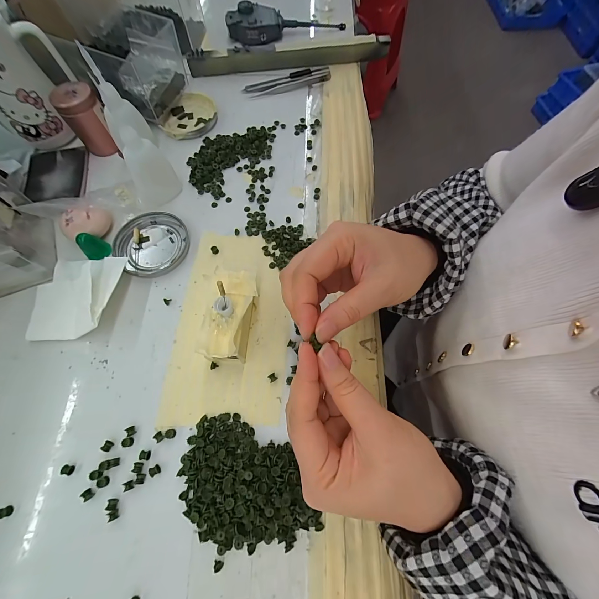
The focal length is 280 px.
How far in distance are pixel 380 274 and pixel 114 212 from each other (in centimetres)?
29.8

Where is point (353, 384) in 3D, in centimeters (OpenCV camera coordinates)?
(3.2, 5.0, 16.5)

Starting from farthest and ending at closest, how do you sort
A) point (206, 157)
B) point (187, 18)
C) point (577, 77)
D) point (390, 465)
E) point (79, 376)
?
point (577, 77), point (187, 18), point (206, 157), point (79, 376), point (390, 465)

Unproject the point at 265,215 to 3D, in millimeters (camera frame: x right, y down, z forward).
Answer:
(-40, -96, 321)

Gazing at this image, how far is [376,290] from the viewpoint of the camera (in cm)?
18.6

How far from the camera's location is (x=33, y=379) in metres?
0.256

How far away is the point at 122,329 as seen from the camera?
0.273 m

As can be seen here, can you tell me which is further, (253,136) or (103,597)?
(253,136)

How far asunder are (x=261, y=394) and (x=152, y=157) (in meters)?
0.264

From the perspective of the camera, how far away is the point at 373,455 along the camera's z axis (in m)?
0.151

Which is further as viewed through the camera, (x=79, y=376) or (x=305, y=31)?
(x=305, y=31)

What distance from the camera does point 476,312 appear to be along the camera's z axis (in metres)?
0.213

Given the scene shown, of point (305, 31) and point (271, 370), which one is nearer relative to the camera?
point (271, 370)

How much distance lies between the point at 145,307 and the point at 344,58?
0.458 meters

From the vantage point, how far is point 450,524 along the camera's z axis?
0.477 ft

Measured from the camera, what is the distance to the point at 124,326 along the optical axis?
0.274 meters

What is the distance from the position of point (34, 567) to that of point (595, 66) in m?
2.288

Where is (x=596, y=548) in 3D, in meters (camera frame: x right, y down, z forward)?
(0.140, 0.118, 0.131)

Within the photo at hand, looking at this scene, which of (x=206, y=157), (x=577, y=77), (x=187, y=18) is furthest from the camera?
(x=577, y=77)

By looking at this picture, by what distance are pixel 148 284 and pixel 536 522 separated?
35.1 cm

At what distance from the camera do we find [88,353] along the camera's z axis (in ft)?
0.869

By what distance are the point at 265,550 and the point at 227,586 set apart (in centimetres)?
3.4

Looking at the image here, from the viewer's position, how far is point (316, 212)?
1.067ft
